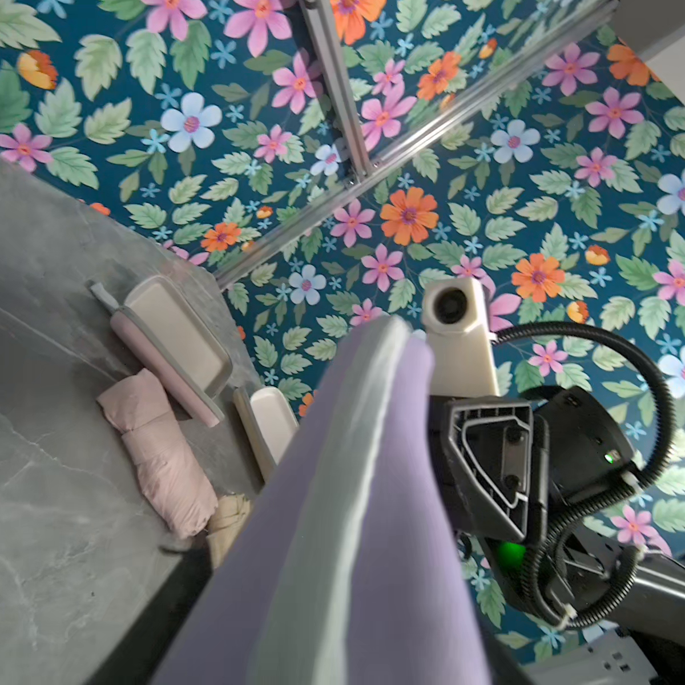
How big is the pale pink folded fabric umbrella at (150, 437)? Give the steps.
Real span ≈ 16.0 cm
Opposite edges: (122, 379), (198, 533)
Span in the image = sqrt((198 - 122)^2 + (533 - 379)^2) = 172 px
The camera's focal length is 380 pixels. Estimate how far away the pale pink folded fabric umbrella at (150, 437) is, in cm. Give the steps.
Depth = focal length * real span / span in the image = 380 * 16.0 / 172 = 35.3 cm
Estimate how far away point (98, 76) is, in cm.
43.5
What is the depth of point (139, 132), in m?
0.517
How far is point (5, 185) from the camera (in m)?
0.425
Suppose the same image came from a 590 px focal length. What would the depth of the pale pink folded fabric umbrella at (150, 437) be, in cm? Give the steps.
Depth = focal length * real span / span in the image = 590 * 16.0 / 172 = 54.9 cm
